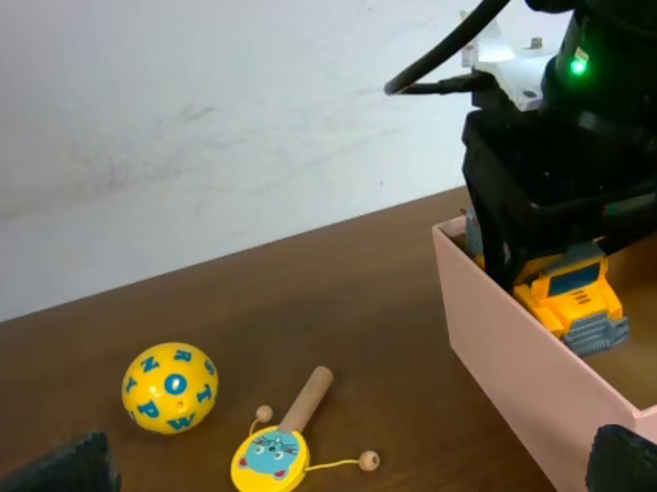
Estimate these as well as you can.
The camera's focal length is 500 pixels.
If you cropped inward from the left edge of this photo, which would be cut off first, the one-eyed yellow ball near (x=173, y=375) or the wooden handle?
The one-eyed yellow ball.
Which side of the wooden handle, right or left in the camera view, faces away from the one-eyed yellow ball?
Right.
